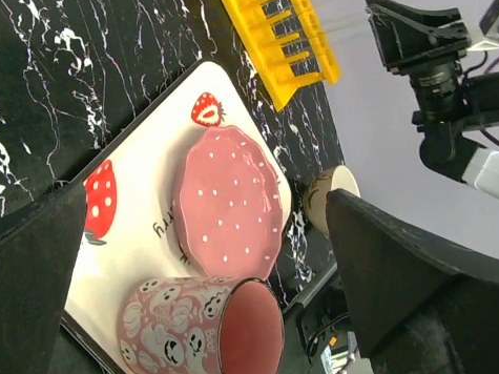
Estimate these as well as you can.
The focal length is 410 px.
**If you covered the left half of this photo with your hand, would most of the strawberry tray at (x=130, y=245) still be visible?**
no

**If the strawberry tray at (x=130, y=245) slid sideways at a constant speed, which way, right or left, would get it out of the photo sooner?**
left

